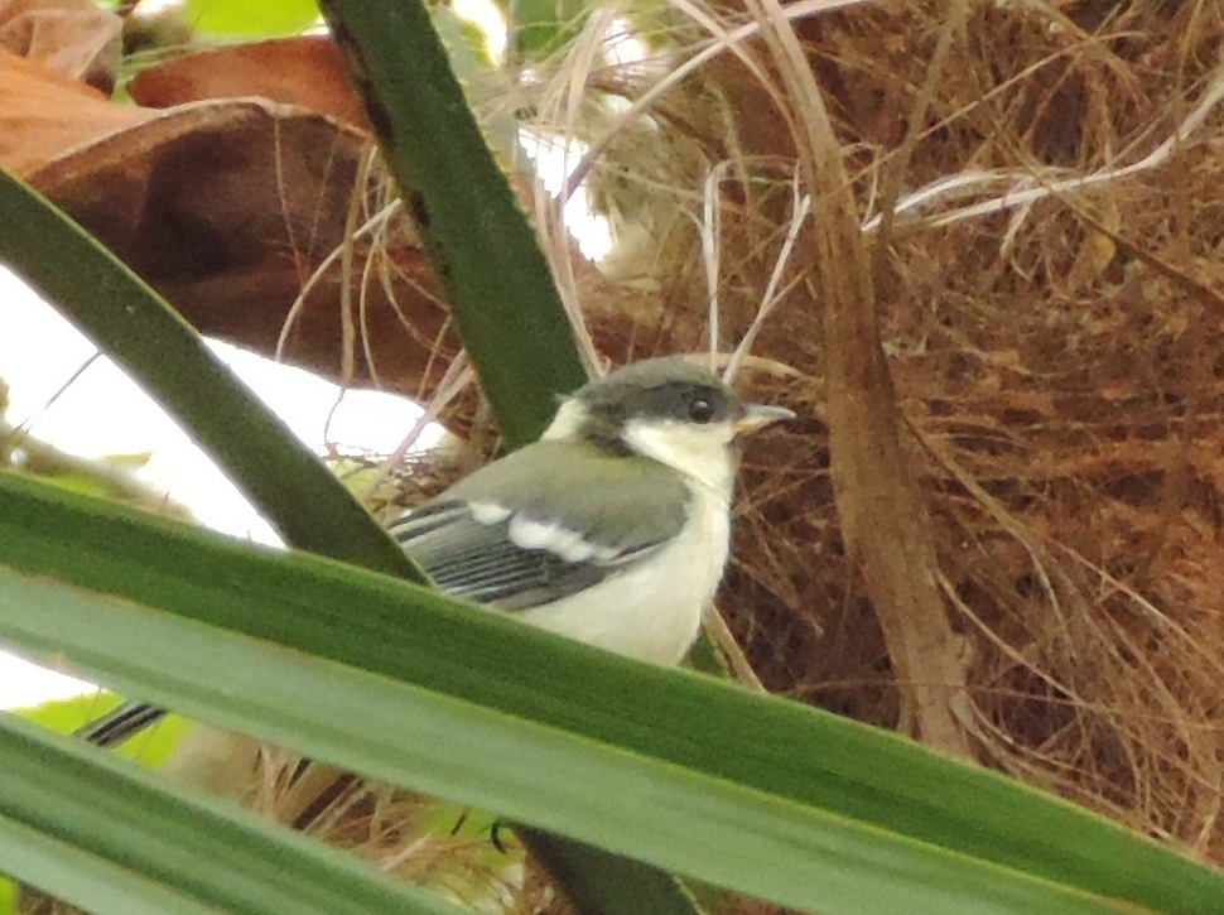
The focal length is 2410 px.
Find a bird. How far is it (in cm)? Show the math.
Location: (588, 518)
Edge pixels: (104, 745), (790, 417)
Span in the image = √((790 - 104)² + (745 - 417)²) = 760 px
Actual span ≈ 13.3 cm
Distance from the camera = focal length × actual span / span in the image = 2410 × 13.3 / 760 = 42.2 cm
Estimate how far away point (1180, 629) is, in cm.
39.5
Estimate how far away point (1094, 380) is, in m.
0.407
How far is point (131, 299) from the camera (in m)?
0.278
